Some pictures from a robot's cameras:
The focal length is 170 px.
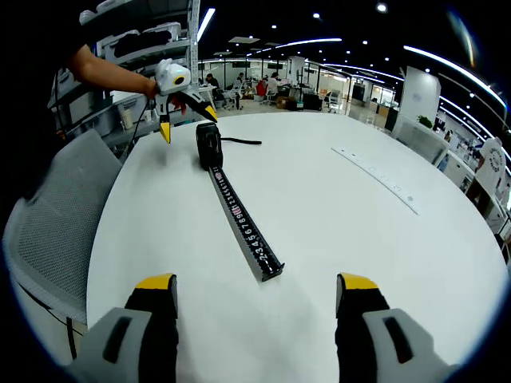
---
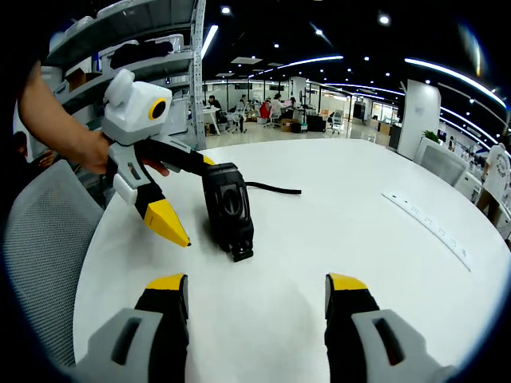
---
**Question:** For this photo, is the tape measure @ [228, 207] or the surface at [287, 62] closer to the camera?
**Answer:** tape measure @ [228, 207]

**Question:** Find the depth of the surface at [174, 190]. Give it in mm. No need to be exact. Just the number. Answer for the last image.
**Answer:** 307

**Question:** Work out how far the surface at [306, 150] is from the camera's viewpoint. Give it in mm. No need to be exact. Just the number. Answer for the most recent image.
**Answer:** 522

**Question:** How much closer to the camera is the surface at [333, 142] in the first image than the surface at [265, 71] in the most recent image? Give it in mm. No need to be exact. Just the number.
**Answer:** 4524

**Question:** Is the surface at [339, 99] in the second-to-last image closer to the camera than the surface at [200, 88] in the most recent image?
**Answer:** No.

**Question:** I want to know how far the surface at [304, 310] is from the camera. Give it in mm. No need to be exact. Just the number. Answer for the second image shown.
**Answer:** 126

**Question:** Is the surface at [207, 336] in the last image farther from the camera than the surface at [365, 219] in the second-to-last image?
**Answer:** No.

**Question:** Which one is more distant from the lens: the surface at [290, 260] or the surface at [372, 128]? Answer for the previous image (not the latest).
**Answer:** surface at [372, 128]

